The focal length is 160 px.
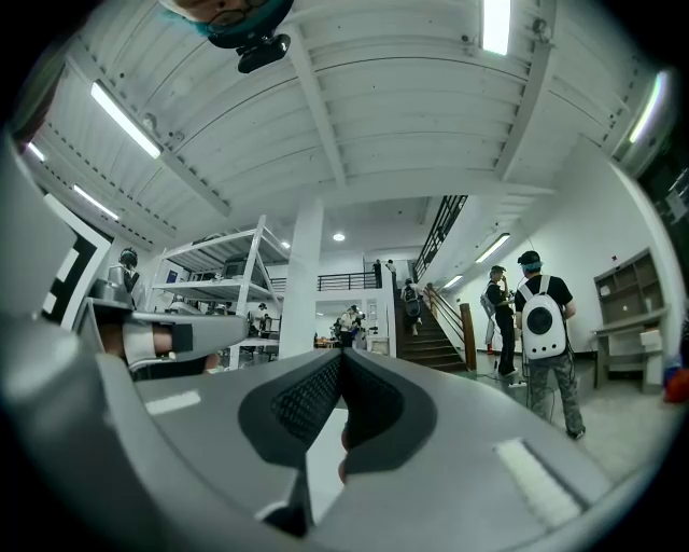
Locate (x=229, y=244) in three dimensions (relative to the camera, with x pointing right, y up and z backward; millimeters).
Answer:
(-1048, 239, -1305)

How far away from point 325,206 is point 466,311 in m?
3.104

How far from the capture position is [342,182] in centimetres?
176.4

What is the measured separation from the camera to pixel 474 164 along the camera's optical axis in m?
1.442

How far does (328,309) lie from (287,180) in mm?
6188

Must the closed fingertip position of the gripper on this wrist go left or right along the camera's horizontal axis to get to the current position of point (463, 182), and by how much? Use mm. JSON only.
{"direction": "right", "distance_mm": 1418}

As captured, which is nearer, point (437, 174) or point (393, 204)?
point (437, 174)

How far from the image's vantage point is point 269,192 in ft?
6.645

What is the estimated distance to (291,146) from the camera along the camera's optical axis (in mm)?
1437

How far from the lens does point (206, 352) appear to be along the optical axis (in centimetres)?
9.3

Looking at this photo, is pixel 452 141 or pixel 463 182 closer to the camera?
pixel 452 141

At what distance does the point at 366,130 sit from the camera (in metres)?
1.301

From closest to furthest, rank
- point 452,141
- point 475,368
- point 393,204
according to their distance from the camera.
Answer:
1. point 452,141
2. point 475,368
3. point 393,204

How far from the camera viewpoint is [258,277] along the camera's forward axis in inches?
48.86

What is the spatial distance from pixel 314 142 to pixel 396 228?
5783 mm

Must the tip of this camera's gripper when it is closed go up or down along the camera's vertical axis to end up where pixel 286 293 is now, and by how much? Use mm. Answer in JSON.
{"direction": "down", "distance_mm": 157}

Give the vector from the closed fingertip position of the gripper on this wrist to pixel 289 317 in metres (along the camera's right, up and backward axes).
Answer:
(-0.464, -0.349, -1.213)

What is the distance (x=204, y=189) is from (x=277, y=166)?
1.185 metres

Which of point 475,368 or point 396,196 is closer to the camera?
point 396,196

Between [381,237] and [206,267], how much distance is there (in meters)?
6.122

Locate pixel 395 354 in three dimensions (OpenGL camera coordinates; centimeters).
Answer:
(92.5, -151.2, -268.0)

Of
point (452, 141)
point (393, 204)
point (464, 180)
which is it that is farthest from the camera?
point (393, 204)

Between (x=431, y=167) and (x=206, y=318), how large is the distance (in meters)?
2.265

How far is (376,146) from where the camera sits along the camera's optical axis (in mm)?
1448

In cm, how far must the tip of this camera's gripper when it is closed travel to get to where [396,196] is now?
202.3

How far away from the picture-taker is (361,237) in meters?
6.929

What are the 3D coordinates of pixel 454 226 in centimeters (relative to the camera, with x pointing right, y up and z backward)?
(218.8, 85.9, -281.4)
